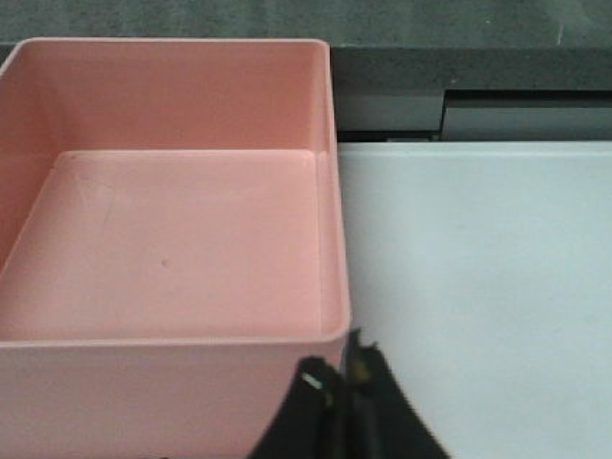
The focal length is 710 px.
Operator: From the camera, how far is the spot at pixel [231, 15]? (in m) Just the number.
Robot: 0.620
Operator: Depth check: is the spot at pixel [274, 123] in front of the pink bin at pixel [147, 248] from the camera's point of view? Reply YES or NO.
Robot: NO
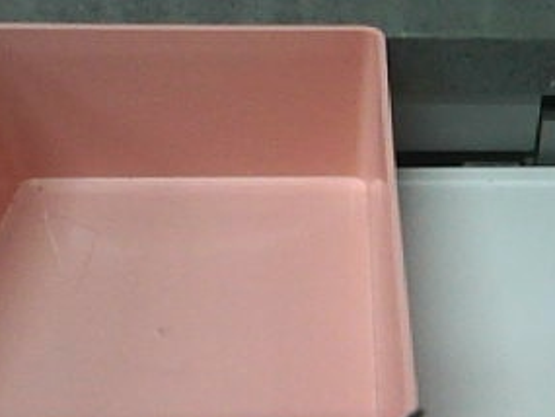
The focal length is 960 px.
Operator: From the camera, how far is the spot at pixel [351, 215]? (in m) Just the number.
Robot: 0.586
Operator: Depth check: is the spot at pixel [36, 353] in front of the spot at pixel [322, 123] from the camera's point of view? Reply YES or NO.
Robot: YES
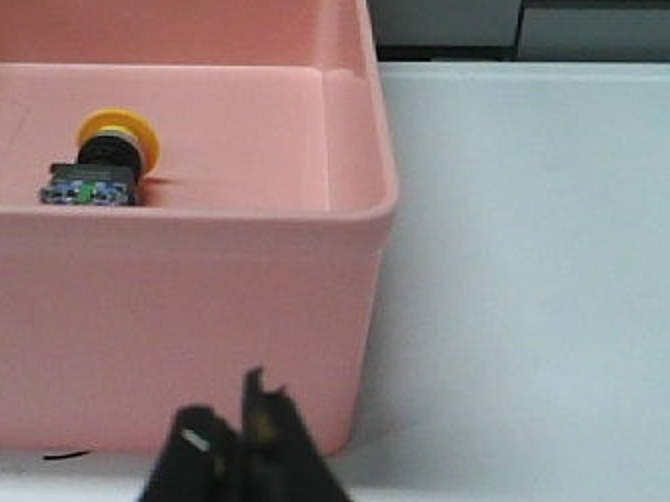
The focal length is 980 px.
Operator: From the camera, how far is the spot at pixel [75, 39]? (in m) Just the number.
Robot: 0.551
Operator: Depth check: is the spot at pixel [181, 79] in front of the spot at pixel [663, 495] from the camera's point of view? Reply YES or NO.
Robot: NO
